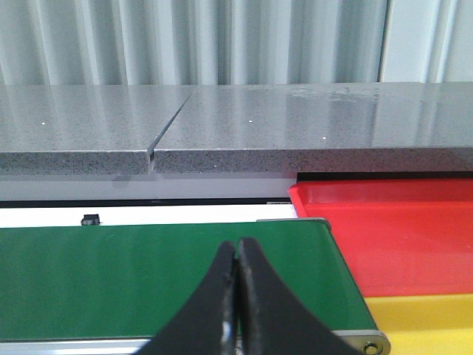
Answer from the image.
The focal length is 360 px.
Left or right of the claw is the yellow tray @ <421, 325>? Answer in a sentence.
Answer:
To center on the yellow tray @ <421, 325>, the arm must translate right.
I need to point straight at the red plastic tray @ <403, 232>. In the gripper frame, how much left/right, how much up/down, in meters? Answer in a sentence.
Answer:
In the gripper's frame, pointing the fingers straight at the red plastic tray @ <403, 232> calls for a shift of 0.220 meters to the right and 0.175 meters down.
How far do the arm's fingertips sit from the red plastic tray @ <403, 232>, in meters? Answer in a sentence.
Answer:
From the end effector fingertips to the red plastic tray @ <403, 232> it is 0.425 meters.
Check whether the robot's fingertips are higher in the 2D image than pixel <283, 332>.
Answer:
Yes.
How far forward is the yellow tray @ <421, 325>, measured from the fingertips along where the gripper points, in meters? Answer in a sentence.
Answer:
For the fingertips to be even with the yellow tray @ <421, 325>, the arm must advance 0.155 meters.
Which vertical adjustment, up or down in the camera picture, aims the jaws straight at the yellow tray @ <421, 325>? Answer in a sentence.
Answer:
Judging by the wrist camera, the tool tip reaches alignment with the yellow tray @ <421, 325> by moving down.
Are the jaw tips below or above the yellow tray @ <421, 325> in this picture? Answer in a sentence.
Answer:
In the picture, the jaw tips are above the yellow tray @ <421, 325>.
